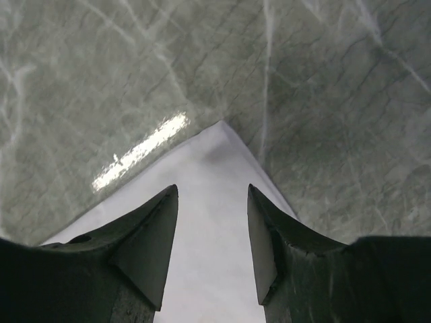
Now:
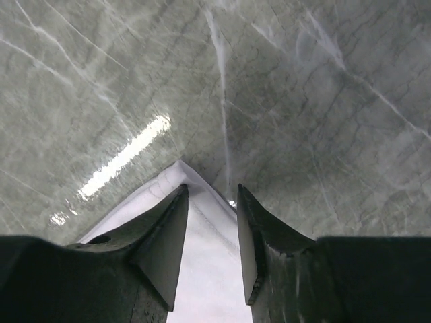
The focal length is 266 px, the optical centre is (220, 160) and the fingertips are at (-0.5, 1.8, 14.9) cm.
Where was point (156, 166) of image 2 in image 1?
[199, 124]
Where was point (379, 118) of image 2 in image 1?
[409, 92]
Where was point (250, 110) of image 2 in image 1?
[291, 77]
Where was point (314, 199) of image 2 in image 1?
[341, 167]
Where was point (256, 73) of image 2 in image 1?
[300, 44]
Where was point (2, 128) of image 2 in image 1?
[67, 79]
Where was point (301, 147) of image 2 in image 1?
[333, 116]
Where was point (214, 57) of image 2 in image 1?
[264, 26]
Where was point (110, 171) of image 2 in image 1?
[156, 126]
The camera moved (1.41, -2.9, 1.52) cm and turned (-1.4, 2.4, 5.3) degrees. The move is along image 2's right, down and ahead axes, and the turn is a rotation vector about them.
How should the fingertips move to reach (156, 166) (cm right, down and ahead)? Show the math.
Same point in image 1: (199, 124)
Lens distortion: small
Corrected for the turn = (199, 124) rotated by (1.4, -2.4, -5.3) degrees = (184, 120)
Parallax in y = 120 - 166 = -46 px
Pixels from centre = 120 - 160 = -40 px
Depth = (focal length × move down - pixels from centre × move ahead) / parallax = (266 × (-2.9) - (-40) × 1.52) / (-46) = (-771.4 - (-60.8)) / (-46) = -710.6 / (-46) = 15.4 cm
Right of the camera = (x - centre x) × depth / focal length = (156 - 220) × 15.4 / 266 = -3.7 cm
Down from the camera = (y - centre y) × depth / focal length = (166 - 160) × 15.4 / 266 = 0.3 cm
Offset = (right, down, depth) - fingertips = (-3.7, 0.3, 15.4) - (-0.5, 1.8, 14.9) = (-3.2, -1.5, 0.5) cm
If I closed now, would that point be between the fingertips? maybe
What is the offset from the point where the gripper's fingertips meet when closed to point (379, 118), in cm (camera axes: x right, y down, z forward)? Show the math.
Same point in image 1: (409, 92)
Lens distortion: small
Corrected for the turn = (409, 92) rotated by (1.4, -2.4, -5.3) degrees = (387, 71)
Parallax in y = 71 - 118 = -47 px
Pixels from centre = 71 - 160 = -89 px
Depth = (focal length × move down - pixels from centre × move ahead) / parallax = (266 × (-2.9) - (-89) × 1.52) / (-47) = (-771.4 - (-135.28)) / (-47) = -636.12 / (-47) = 13.5 cm
Right of the camera = (x - centre x) × depth / focal length = (379 - 220) × 13.5 / 266 = 8.1 cm
Down from the camera = (y - centre y) × depth / focal length = (118 - 160) × 13.5 / 266 = -2.1 cm
Offset = (right, down, depth) - fingertips = (8.1, -2.1, 13.5) - (-0.5, 1.8, 14.9) = (8.6, -3.9, -1.4) cm
If I closed now, would that point be between the fingertips? no
